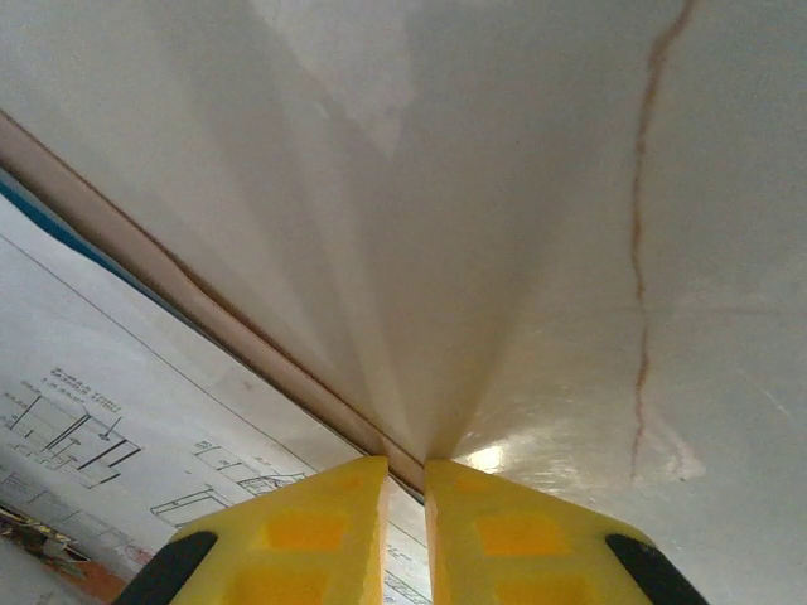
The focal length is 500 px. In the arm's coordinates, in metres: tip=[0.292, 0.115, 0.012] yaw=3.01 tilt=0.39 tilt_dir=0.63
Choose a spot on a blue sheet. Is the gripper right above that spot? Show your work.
Blue sheet: at (38, 208)
Spot straight below the gripper: (409, 476)
Gap right in the image ≈ -0.058 m
Gap up in the image ≈ 0.049 m
Image right, in the arm's axes = (cos(yaw), sin(yaw)) = (cos(3.01), sin(3.01)) = (-0.991, 0.131)
Image up, in the arm's axes = (-sin(yaw), cos(yaw)) = (-0.131, -0.991)
Move = gap right × image right + gap up × image up = -0.058 × (-0.991, 0.131) + 0.049 × (-0.131, -0.991) = (0.051, -0.056) m
Goal = tip + move = (0.292, 0.115) + (0.051, -0.056) = (0.343, 0.059) m
Distance to move = √(0.051² + (-0.056)²) = 0.076 m
Lined up (within 0.02 m)? 0.076 ≥ 0.02, so no
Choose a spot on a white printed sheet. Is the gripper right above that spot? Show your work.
White printed sheet: at (126, 416)
Spot straight below the gripper: (409, 476)
Gap right in the image ≈ -0.065 m
Gap up in the image ≈ -0.005 m (as if seen from straight overhead; perspective puts the point's pixel above the landing spot)
Image right, in the arm's axes = (cos(yaw), sin(yaw)) = (cos(3.01), sin(3.01)) = (-0.991, 0.131)
Image up, in the arm's axes = (-sin(yaw), cos(yaw)) = (-0.131, -0.991)
Move = gap right × image right + gap up × image up = -0.065 × (-0.991, 0.131) + (-0.005) × (-0.131, -0.991) = (0.065, -0.004) m
Goal = tip + move = (0.292, 0.115) + (0.065, -0.004) = (0.357, 0.111) m
Distance to move = √(0.065² + (-0.004)²) = 0.065 m
Lined up (within 0.02 m)? 0.065 ≥ 0.02, so no
